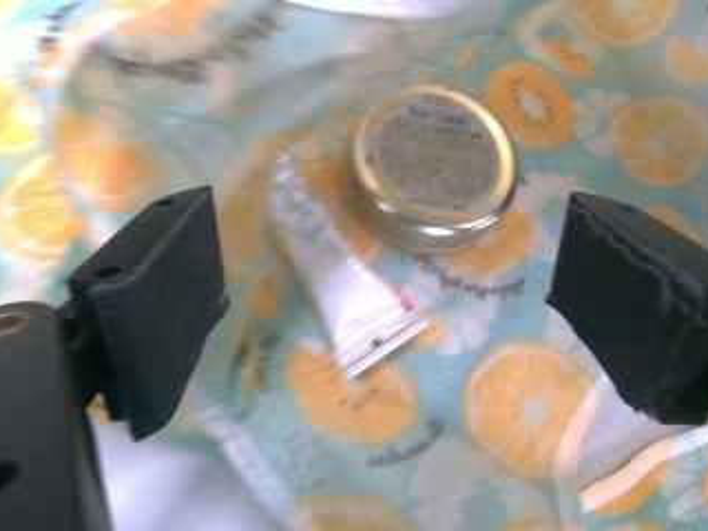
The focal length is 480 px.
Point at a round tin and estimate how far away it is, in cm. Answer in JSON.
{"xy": [432, 164], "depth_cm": 18.5}
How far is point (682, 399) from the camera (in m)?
0.08
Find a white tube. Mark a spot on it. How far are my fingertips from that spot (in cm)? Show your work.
Where the fingertips would meet: at (377, 244), depth: about 10.8 cm
White tube: at (346, 282), depth: about 17.1 cm
Forward = object depth - fingertip depth = 17.1 - 10.8 = 6.3 cm
Right of the fingertips: about -0.8 cm
Down from the fingertips: about 1.0 cm
Total distance = sqrt(forward^2 + right^2 + down^2) = sqrt(6.3^2 + (-0.8)^2 + 1.0^2) = 6.4 cm
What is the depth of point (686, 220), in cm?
22.7
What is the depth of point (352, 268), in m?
0.17
